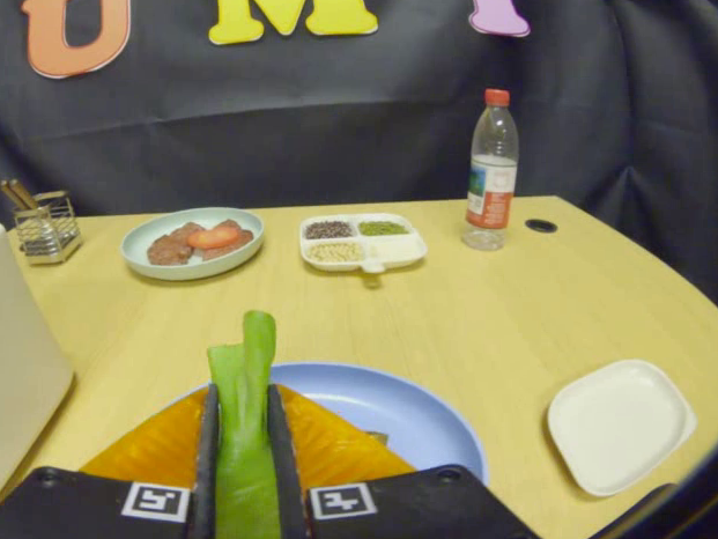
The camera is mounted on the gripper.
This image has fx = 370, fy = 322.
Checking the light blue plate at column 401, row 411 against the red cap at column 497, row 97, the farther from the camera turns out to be the red cap.
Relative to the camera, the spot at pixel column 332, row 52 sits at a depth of 63.7 cm.
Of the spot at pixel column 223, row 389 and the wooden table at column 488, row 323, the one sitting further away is the wooden table at column 488, row 323.
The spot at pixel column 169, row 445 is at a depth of 9.0 cm.
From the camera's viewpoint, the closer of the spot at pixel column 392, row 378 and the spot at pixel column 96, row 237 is the spot at pixel column 392, row 378.
